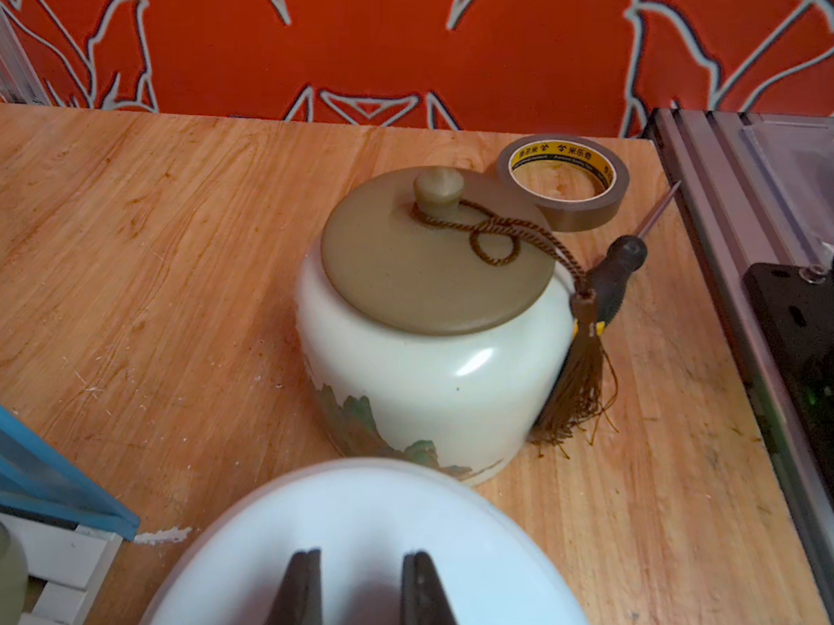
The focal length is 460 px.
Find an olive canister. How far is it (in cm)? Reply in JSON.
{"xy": [433, 335], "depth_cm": 17.2}
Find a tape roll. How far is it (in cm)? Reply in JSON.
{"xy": [571, 215], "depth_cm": 34.3}
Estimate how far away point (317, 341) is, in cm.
19.4
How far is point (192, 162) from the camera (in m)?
0.44
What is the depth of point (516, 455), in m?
0.24
